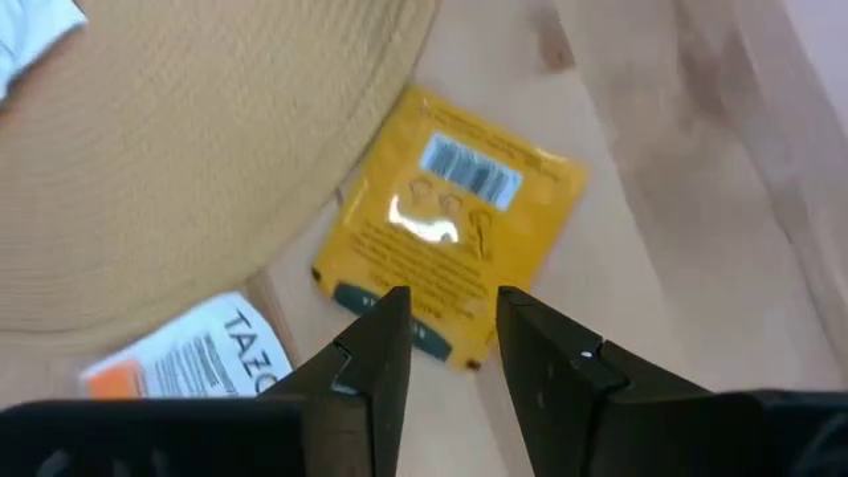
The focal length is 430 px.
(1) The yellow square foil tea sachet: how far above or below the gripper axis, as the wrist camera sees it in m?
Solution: Roughly 0.005 m up.
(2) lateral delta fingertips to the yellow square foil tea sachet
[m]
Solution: From here, 0.002 m to the left.
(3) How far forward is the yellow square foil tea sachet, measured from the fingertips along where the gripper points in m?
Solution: About 0.031 m, forward only.
